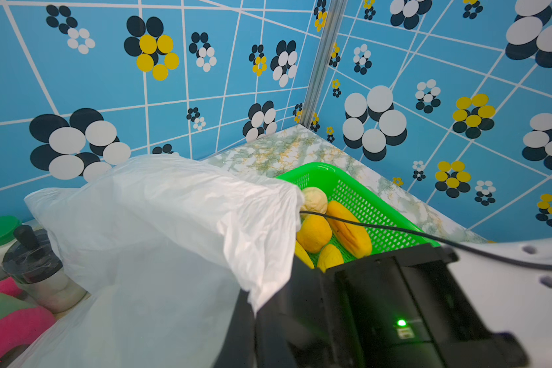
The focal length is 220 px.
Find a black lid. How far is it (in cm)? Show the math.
Position in the image: (31, 263)
Endpoints: (15, 230), (40, 281)
Apparent span = √((40 − 15)² + (281 − 230)²) = 57 px
Physical span ≈ 6.8 cm
Depth = focal length × physical span ÷ apparent span = 220 × 6.8 ÷ 57 = 26.2 cm
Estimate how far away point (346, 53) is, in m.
0.730
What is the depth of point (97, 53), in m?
0.393
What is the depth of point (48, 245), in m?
0.291
